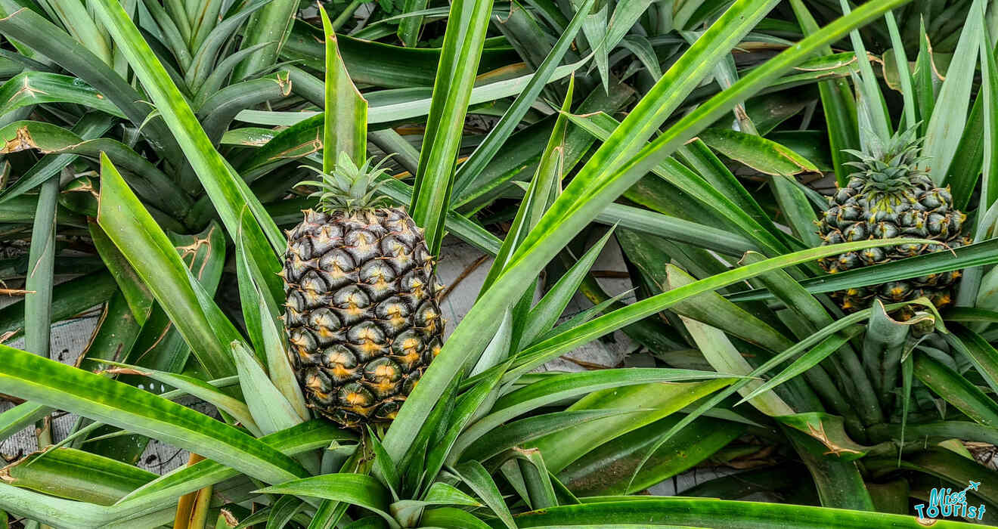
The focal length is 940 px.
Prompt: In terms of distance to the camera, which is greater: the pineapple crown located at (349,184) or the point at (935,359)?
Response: the point at (935,359)

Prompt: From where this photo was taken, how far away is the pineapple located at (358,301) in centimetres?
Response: ~77.5 cm

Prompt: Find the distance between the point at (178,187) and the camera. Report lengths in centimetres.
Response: ~113.0 cm

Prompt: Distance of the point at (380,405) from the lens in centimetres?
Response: ~82.3 cm

